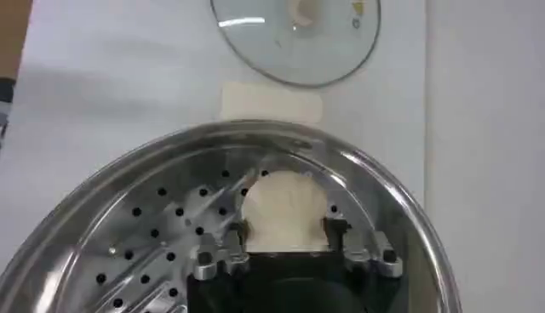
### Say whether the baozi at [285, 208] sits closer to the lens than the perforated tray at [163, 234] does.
Yes.

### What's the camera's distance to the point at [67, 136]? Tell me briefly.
Looks like 13.8 inches.

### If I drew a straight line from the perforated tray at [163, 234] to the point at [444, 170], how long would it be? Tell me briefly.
Best guess: 17.7 inches.

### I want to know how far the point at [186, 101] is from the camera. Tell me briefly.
Roughly 15.2 inches.

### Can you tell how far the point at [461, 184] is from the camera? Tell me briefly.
Maybe 18.4 inches.

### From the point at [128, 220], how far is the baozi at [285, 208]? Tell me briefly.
Just about 5.0 inches.

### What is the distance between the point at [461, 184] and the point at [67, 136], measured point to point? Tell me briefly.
Straight line: 23.5 inches.

